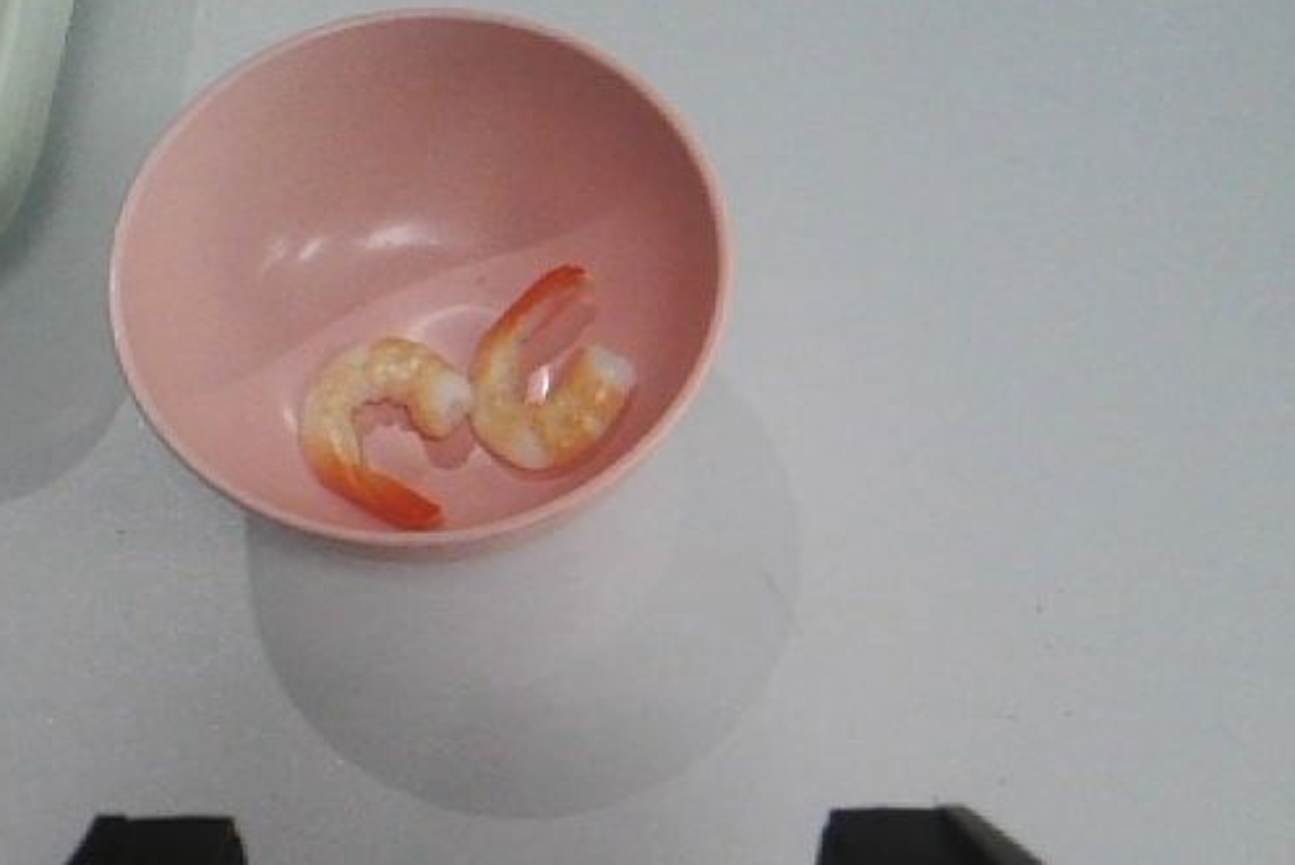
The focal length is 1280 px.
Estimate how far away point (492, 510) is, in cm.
30.9
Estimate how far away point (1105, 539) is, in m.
0.313
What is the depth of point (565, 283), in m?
0.324
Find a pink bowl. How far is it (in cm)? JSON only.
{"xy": [369, 186], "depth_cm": 32.6}
